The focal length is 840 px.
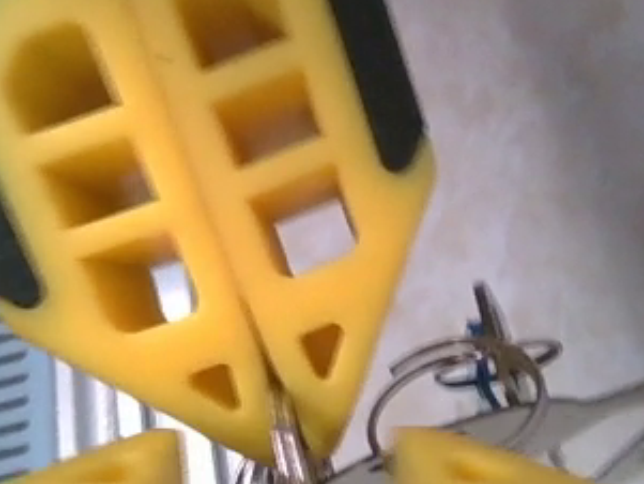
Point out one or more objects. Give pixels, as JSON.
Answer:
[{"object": "silver key", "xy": [480, 429]}]

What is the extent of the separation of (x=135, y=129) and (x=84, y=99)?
0.014m

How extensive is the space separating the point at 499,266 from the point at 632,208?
6.3cm

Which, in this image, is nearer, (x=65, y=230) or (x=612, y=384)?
(x=65, y=230)

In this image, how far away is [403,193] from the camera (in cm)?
9.0

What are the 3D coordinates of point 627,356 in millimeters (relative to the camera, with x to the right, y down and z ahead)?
(122, 45, 348)

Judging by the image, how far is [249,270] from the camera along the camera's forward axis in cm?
9.1

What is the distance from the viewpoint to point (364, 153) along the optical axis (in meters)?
0.088

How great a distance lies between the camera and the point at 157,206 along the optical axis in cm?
8.8

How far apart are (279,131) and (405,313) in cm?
28.2

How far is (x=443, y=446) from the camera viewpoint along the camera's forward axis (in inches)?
3.41

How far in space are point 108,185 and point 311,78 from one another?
0.027 meters

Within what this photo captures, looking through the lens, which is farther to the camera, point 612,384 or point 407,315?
point 407,315

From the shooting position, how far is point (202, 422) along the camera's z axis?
95 millimetres

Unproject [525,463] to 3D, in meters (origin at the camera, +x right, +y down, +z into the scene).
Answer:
(0.019, 0.021, 0.083)

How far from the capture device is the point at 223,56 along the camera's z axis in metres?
0.094

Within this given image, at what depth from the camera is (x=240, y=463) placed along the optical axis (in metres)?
0.359
